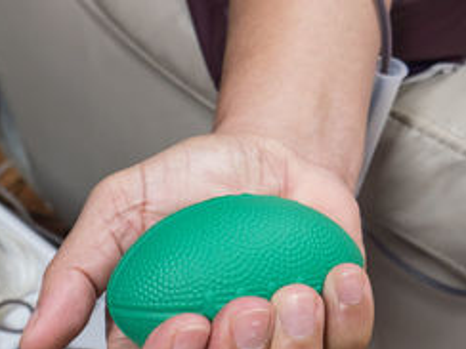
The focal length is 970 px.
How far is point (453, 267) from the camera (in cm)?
49.2
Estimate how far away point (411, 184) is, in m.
0.485
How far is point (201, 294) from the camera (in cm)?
37.6
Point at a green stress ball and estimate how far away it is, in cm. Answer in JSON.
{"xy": [222, 258], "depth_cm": 37.6}
